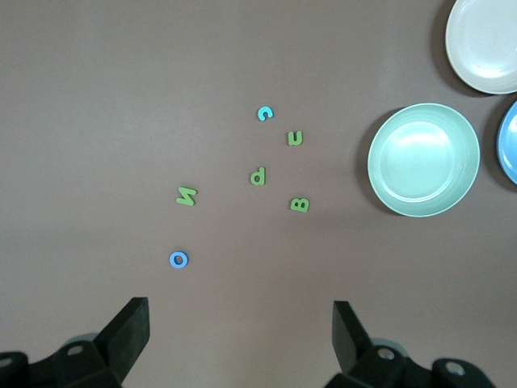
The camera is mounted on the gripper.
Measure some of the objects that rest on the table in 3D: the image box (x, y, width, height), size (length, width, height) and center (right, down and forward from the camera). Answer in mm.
- mint green plate: [368, 103, 112, 114], [193, 192, 21], [291, -58, 556] mm

